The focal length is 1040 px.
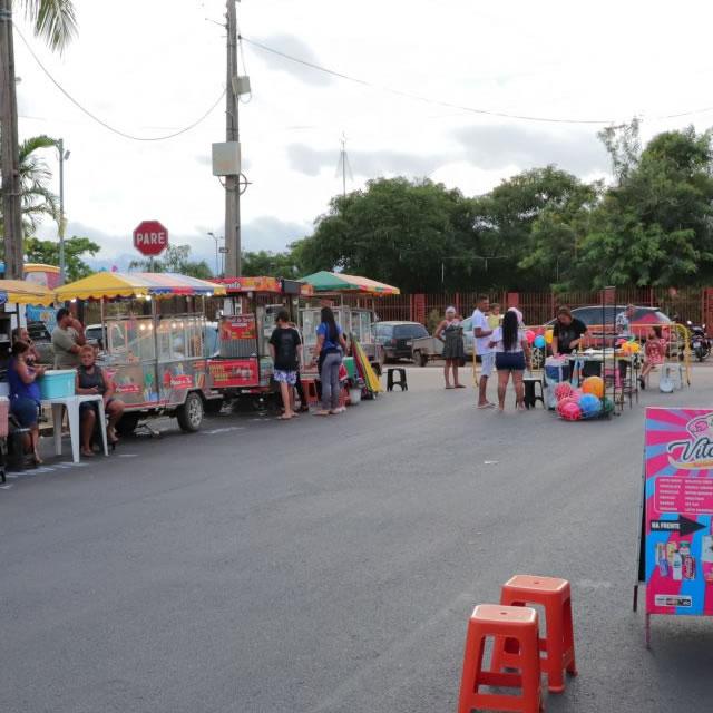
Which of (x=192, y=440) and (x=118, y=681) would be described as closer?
(x=118, y=681)

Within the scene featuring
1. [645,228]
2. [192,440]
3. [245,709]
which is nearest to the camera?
[245,709]

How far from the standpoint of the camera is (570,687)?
16.4 ft

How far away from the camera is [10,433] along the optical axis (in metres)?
12.6

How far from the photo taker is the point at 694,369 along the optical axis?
27469 millimetres

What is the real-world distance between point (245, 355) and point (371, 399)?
338 centimetres

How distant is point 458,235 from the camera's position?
167ft

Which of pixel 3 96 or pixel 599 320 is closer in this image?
pixel 3 96

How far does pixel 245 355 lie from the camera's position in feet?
61.4

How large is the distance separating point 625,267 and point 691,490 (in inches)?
1350

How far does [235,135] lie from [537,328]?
9.92 meters

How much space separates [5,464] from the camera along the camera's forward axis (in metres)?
12.7

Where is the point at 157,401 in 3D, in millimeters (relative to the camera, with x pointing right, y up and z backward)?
(-2939, -667, -15312)

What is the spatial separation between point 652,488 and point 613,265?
34.7m

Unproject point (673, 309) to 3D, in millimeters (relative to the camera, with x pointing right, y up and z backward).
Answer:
(11214, 1675, -36656)

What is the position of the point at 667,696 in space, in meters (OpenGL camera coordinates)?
(1.45, -1.59, -4.84)

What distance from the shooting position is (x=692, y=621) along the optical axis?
602 centimetres

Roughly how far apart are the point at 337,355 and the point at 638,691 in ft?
44.4

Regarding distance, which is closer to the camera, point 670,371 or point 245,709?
point 245,709

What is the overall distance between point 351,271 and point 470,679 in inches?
1752

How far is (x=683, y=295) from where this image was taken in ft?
121

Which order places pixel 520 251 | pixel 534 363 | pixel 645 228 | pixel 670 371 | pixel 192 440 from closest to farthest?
pixel 192 440
pixel 670 371
pixel 534 363
pixel 645 228
pixel 520 251

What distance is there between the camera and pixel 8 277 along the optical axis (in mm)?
15734
